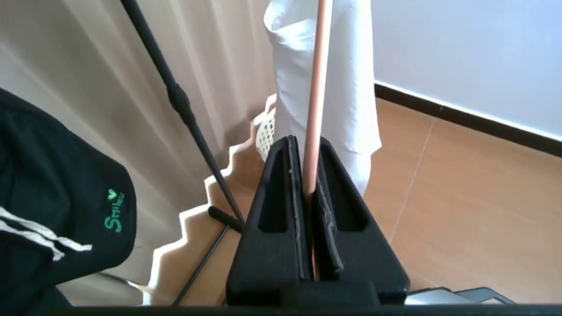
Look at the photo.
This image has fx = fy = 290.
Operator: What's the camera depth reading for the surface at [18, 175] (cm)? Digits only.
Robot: 45
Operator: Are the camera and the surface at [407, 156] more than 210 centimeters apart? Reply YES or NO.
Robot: NO.
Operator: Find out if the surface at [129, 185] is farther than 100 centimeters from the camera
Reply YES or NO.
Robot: NO.
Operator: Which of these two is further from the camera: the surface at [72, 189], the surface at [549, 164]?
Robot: surface at [549, 164]
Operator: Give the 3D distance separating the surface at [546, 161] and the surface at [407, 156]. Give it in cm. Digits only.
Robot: 64
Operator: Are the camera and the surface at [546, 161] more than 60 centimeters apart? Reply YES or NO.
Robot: YES.
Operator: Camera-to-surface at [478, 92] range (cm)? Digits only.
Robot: 132
